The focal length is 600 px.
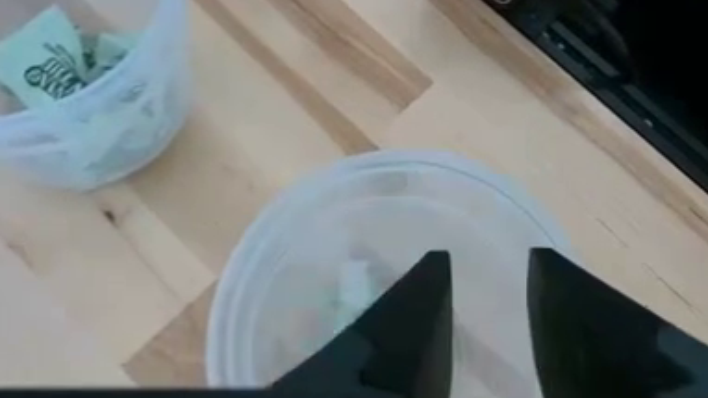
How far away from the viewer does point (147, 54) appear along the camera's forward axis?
18.8 cm

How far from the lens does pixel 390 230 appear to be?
0.599ft

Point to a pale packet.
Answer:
(349, 284)

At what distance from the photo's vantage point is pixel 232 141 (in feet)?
0.89

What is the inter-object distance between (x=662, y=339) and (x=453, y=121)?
0.716 feet

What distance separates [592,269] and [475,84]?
0.10 m

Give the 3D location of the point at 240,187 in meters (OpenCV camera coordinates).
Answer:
(-0.047, -0.005, 0.264)

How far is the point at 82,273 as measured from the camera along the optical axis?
251 millimetres

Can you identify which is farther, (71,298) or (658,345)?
(71,298)

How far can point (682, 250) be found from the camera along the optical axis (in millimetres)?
263

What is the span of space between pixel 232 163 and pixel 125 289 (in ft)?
0.21

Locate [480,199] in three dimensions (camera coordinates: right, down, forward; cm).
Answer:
(3.8, 0.0, 17.8)

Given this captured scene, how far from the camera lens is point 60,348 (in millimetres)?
242

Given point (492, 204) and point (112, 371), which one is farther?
point (112, 371)

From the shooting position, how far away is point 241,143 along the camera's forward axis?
27.1 centimetres

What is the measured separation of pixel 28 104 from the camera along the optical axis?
0.24 metres

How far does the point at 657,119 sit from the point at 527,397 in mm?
154

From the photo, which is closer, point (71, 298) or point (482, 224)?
point (482, 224)
